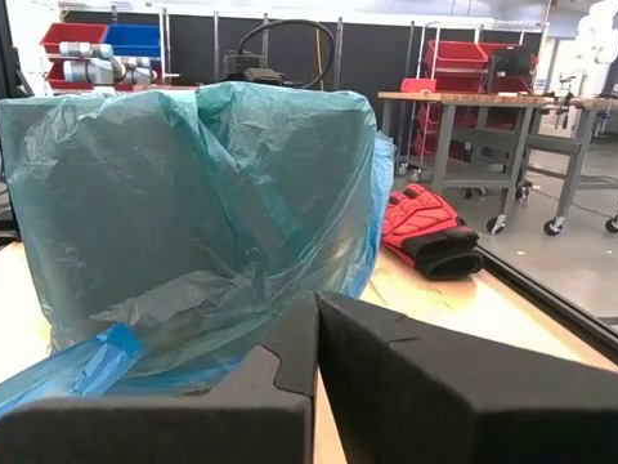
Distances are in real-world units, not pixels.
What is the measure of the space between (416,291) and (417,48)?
4.845 meters

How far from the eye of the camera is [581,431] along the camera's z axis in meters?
0.036

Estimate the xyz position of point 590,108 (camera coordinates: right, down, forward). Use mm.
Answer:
(2088, -918, 3289)

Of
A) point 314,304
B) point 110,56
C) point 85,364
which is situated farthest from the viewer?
point 110,56

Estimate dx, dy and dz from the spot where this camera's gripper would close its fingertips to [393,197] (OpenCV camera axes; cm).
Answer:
(14.5, -7.9, 63.8)

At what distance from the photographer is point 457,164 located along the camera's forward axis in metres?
3.854

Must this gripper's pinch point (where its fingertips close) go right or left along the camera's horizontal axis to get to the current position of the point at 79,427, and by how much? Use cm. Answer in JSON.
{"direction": "left", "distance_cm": 2.1}

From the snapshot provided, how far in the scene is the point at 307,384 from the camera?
6.2 cm

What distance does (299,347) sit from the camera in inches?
2.91

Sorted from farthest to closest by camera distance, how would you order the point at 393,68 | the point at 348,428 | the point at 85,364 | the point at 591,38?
the point at 393,68
the point at 591,38
the point at 85,364
the point at 348,428

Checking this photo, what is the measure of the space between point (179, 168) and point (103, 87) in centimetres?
258.2

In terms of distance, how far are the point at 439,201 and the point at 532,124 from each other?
11.623 feet

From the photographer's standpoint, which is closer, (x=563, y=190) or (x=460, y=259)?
(x=460, y=259)

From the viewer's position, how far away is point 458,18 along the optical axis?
487.6cm

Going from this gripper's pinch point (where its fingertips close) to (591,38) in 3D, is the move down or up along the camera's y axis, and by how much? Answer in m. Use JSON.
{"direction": "up", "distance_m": 1.447}

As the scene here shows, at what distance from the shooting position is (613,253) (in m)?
3.107

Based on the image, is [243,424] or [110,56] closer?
[243,424]

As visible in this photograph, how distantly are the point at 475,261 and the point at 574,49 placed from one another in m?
3.542

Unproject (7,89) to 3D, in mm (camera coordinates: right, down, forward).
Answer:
(-467, -221, 602)

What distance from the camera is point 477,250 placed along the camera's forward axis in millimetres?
602

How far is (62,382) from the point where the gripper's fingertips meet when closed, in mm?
161

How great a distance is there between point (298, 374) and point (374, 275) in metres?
0.532

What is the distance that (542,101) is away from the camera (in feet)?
10.780

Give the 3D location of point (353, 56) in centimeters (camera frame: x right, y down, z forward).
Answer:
(48.2, -195.4, 469.7)

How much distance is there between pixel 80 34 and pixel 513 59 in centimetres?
391.9

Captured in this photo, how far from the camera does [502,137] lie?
3642 mm

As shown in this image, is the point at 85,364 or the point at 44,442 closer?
the point at 44,442
